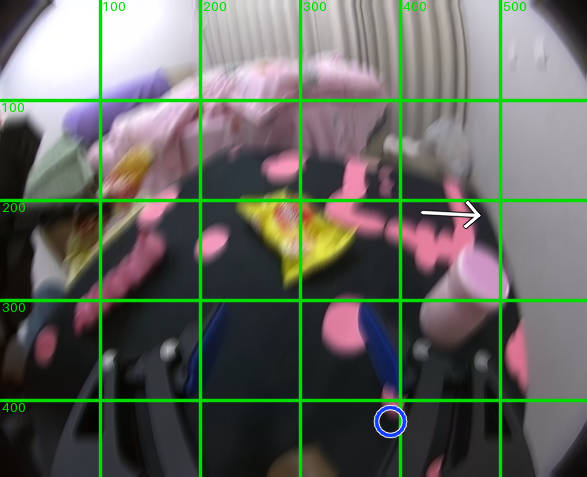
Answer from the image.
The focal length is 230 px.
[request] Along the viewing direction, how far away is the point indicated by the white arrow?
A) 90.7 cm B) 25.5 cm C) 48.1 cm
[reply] B) 25.5 cm
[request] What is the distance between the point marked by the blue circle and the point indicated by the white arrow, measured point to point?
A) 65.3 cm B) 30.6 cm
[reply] B) 30.6 cm
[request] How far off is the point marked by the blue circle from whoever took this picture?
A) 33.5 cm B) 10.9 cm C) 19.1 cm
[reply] B) 10.9 cm
